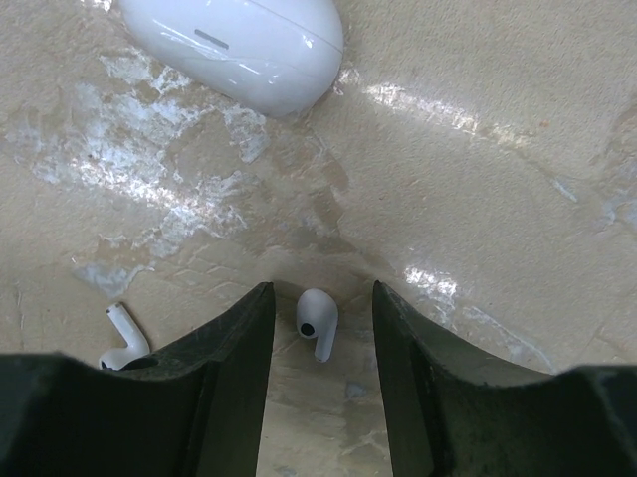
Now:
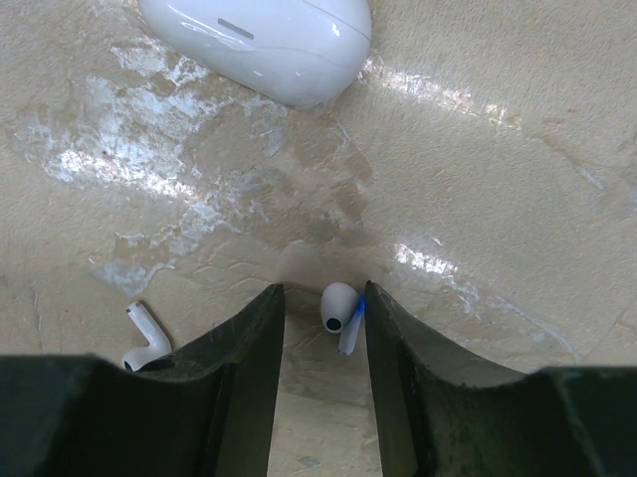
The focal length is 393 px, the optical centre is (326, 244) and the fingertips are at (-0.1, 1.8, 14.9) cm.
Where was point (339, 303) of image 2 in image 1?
[314, 309]
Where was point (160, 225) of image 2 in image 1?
[142, 227]
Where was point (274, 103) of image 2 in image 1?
[253, 112]
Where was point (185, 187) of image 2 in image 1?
[167, 191]
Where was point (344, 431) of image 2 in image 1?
[321, 441]
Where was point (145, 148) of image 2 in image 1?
[129, 152]
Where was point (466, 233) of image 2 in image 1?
[441, 242]
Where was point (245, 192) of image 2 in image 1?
[224, 197]
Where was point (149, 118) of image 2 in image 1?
[134, 124]
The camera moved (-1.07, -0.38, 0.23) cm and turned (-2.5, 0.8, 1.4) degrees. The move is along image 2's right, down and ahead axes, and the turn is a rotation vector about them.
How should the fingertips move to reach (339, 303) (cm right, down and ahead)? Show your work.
Match in image 1: (314, 309)
Lens distortion: small
Corrected for the turn = (314, 309) rotated by (2.5, -0.8, -1.4) degrees = (310, 292)
Disparity in x = 310 - 339 = -29 px
Pixels from centre = 310 - 326 = -16 px
Depth = (focal length * move right - pixels from centre * move ahead) / disparity = (393 * (-1.07) - (-16) * 0.23) / (-29) = (-420.51 - (-3.68)) / (-29) = -416.83 / (-29) = 14.4 cm
Right of the camera = (x - centre x) * depth / focal length = (339 - 326) * 14.4 / 393 = 0.5 cm
Down from the camera = (y - centre y) * depth / focal length = (303 - 244) * 14.4 / 393 = 2.2 cm
From the fingertips = (right, down, depth) - fingertips = (0.5, 2.2, 14.4) - (-0.1, 1.8, 14.9) = (0.6, 0.4, -0.5) cm
If I closed now, would that point be between the fingertips? yes
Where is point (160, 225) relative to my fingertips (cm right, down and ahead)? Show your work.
Match in image 1: (142, 227)
Lens distortion: small
Corrected for the turn = (142, 227) rotated by (2.5, -0.8, -1.4) degrees = (134, 214)
Disparity in x = 134 - 160 = -26 px
Pixels from centre = 134 - 326 = -192 px
Depth = (focal length * move right - pixels from centre * move ahead) / disparity = (393 * (-1.07) - (-192) * 0.23) / (-26) = (-420.51 - (-44.16)) / (-26) = -376.35 / (-26) = 14.5 cm
Right of the camera = (x - centre x) * depth / focal length = (160 - 326) * 14.5 / 393 = -6.1 cm
Down from the camera = (y - centre y) * depth / focal length = (225 - 244) * 14.5 / 393 = -0.7 cm
From the fingertips = (right, down, depth) - fingertips = (-6.1, -0.7, 14.5) - (-0.1, 1.8, 14.9) = (-6.0, -2.5, -0.4) cm
If I closed now, would that point be between the fingertips? no
